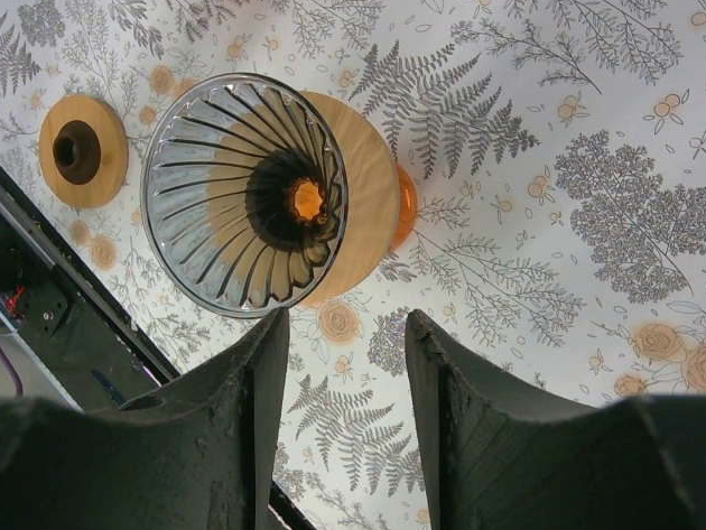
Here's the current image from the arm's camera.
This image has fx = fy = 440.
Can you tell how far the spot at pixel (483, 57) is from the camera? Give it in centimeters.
roughly 33.6 centimeters
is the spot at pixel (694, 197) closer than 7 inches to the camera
nope
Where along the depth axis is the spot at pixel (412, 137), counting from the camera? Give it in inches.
roughly 14.2 inches
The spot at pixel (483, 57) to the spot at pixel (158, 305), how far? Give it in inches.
roughly 15.6 inches
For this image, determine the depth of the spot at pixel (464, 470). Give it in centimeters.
roughly 7.4 centimeters
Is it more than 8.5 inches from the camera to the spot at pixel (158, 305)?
yep
